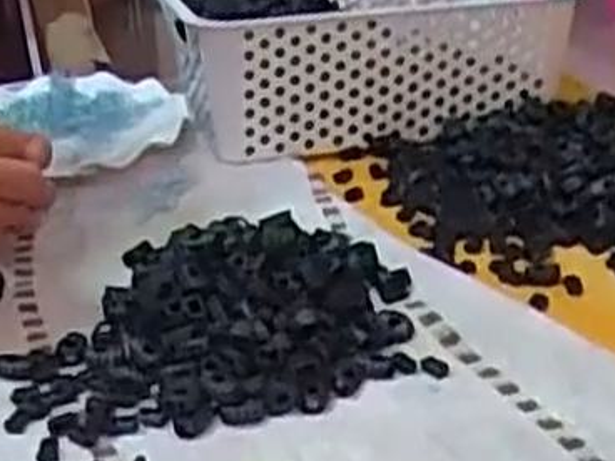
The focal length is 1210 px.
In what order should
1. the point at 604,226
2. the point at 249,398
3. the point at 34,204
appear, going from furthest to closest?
the point at 604,226 > the point at 34,204 > the point at 249,398

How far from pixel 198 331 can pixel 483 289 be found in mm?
172

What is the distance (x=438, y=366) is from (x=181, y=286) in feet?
0.469

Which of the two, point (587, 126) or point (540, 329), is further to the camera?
point (587, 126)

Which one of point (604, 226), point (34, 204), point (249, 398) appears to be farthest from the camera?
point (604, 226)

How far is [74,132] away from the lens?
0.910 metres

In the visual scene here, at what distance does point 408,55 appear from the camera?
846 millimetres

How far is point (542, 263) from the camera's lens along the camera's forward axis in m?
0.729

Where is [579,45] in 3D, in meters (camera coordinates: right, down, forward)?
(0.433, -0.294, 1.922)

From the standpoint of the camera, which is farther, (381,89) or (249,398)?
(381,89)

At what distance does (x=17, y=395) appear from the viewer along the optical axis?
613 mm

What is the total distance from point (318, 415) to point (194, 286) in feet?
0.329

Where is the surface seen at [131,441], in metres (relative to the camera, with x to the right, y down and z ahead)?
(-0.085, 0.102, 0.583)

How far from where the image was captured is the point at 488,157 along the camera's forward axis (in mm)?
836

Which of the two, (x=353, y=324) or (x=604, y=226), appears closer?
(x=353, y=324)

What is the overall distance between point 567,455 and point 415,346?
109mm

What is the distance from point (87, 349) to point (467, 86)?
0.374m

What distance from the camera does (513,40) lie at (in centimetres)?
87.9

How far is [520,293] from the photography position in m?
0.698

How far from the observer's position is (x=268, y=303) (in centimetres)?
64.4

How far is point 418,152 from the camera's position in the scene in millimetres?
882

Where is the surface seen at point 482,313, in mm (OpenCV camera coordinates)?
(97, 46, 671)

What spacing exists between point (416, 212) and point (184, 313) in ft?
0.721
